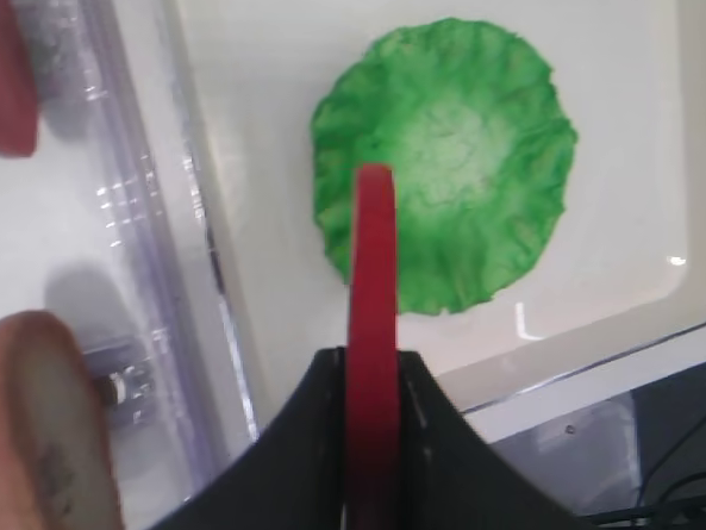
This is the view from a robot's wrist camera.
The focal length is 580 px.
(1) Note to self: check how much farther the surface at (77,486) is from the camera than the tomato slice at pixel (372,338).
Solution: around 8.7 centimetres
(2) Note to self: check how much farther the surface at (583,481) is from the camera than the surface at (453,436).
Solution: around 51.1 centimetres
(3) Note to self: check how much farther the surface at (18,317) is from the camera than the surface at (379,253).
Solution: around 8.0 centimetres
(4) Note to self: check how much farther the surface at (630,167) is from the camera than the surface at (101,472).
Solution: around 8.0 centimetres
